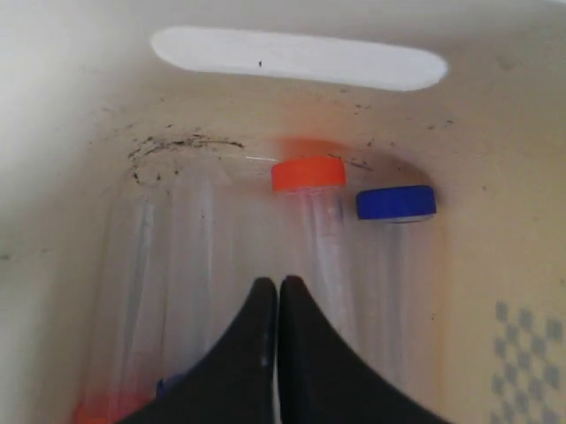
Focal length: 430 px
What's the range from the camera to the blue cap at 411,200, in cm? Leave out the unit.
19.7
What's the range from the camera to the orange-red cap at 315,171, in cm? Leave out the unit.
19.3
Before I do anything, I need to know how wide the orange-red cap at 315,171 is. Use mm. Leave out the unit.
13
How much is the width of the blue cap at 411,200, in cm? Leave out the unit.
1.4
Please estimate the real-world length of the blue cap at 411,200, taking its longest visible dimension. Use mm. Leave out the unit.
35
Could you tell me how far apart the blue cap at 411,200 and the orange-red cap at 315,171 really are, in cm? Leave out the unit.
4.6
